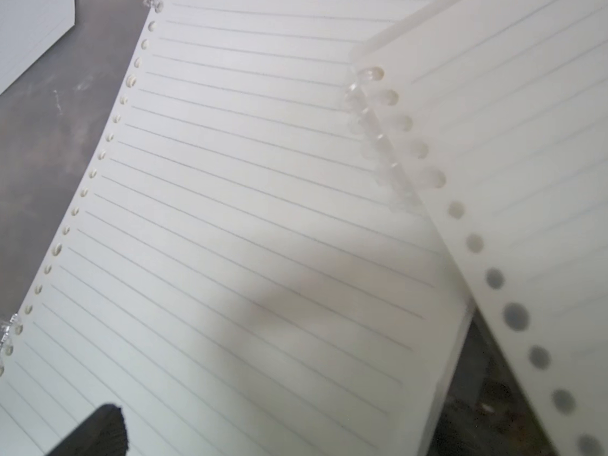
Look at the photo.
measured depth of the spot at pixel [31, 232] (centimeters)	18.8
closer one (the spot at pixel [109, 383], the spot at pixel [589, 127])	spot at pixel [589, 127]
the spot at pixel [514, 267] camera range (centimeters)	10.4
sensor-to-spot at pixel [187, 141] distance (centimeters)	15.7
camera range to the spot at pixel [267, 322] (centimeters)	12.5
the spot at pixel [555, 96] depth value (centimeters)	10.9
